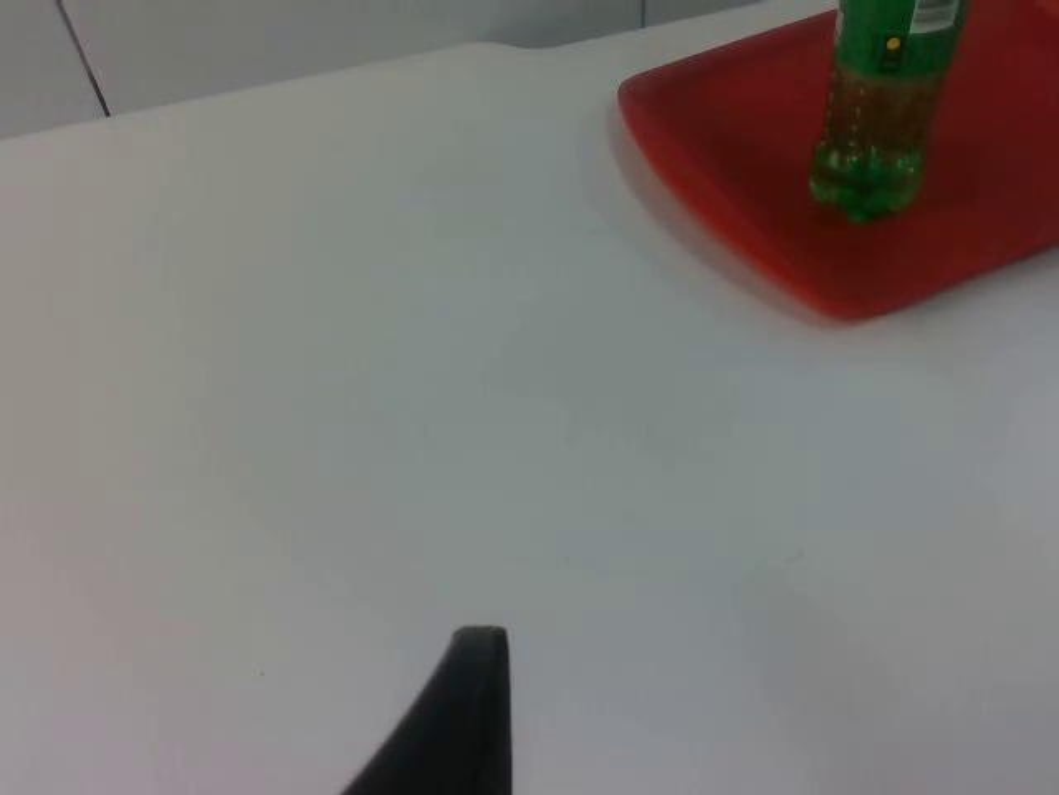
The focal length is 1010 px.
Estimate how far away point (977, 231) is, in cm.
57.6
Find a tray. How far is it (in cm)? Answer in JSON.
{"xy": [745, 183], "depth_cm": 61.1}
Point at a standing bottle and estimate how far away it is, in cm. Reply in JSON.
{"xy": [872, 115], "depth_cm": 53.3}
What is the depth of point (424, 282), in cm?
57.8
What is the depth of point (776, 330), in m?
0.540
